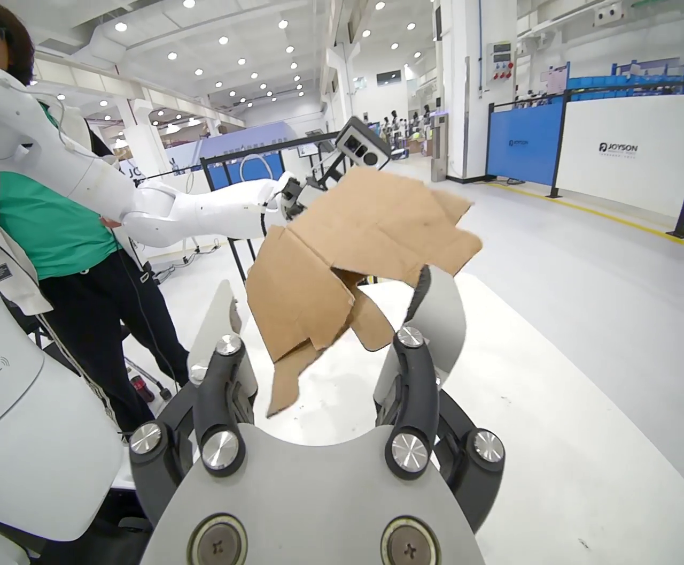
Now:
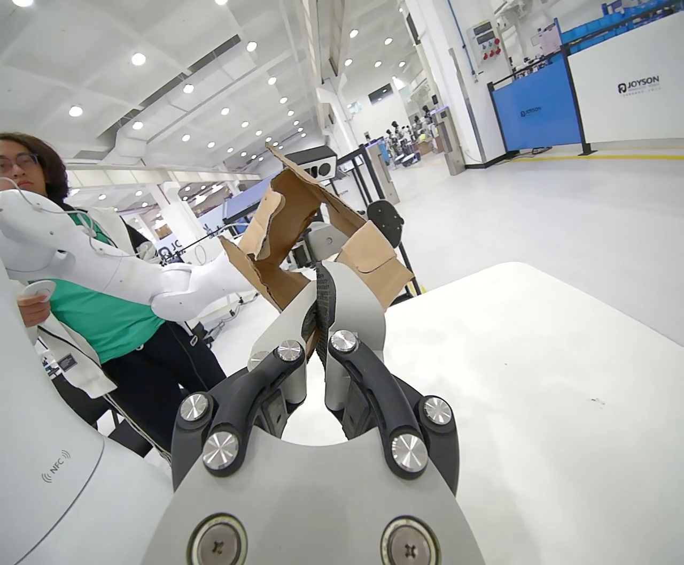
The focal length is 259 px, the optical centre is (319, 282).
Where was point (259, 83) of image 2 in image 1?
[268, 22]
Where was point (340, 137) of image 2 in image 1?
[338, 109]
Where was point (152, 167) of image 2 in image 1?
[126, 78]
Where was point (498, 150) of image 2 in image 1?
[479, 170]
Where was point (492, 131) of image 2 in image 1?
[480, 151]
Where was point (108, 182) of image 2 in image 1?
[72, 82]
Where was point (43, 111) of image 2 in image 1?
out of view
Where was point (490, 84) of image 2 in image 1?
[492, 105]
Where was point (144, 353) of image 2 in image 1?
[88, 279]
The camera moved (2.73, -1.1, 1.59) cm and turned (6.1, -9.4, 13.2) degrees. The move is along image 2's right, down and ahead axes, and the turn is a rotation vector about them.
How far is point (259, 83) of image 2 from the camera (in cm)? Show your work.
In image 1: (268, 22)
Lens distortion: too large to triangulate
Depth by eye ~ 484.9 cm
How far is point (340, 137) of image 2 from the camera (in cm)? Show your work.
In image 1: (338, 109)
Lens distortion: too large to triangulate
Depth by eye ~ 570.1 cm
